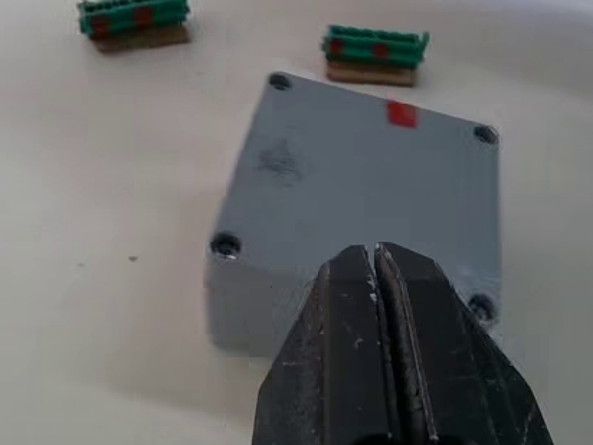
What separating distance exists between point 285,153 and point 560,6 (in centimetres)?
25.2

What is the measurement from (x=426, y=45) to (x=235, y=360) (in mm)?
167

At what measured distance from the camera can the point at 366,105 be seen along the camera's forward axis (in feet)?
0.580

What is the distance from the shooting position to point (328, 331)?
0.069 meters

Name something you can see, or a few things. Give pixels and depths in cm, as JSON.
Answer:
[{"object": "lid", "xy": [366, 179], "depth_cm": 16.0}]

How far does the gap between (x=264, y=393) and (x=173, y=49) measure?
0.220 metres

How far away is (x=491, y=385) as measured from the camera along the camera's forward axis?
0.208ft

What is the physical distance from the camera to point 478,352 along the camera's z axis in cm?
6.7

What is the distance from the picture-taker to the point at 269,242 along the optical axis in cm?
14.4

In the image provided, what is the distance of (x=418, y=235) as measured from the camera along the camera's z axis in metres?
0.151

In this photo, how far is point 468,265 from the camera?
14.8 cm

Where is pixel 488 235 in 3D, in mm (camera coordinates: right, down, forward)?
(53, 4, 154)

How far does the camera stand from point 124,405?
172mm

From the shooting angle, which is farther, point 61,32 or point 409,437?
point 61,32

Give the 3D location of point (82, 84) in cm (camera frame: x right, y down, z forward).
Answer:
(-9.0, -5.8, 24.2)

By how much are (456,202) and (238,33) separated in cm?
15.7

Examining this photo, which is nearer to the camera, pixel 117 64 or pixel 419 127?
pixel 419 127

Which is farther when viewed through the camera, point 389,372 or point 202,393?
point 202,393
